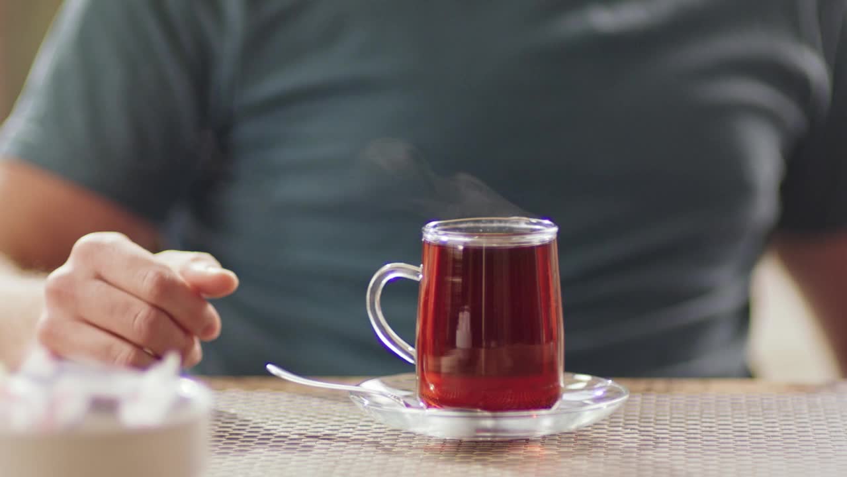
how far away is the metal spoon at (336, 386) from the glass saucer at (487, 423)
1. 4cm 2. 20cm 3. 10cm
3
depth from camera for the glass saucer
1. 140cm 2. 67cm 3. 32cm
2
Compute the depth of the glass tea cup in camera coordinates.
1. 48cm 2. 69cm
2
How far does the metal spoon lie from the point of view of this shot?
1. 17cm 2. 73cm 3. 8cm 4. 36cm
2
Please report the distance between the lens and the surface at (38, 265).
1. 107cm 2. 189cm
1
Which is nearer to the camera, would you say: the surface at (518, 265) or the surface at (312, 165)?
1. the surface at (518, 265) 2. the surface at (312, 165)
1
